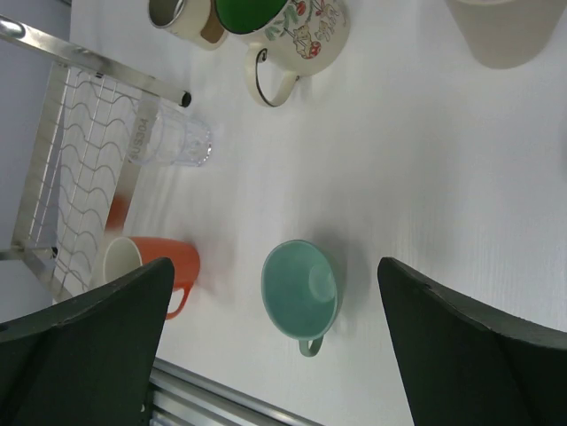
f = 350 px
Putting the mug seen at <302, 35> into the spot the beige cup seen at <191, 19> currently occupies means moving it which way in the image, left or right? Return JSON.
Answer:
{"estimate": "left"}
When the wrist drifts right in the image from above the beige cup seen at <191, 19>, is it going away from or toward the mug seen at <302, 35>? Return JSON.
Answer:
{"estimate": "toward"}
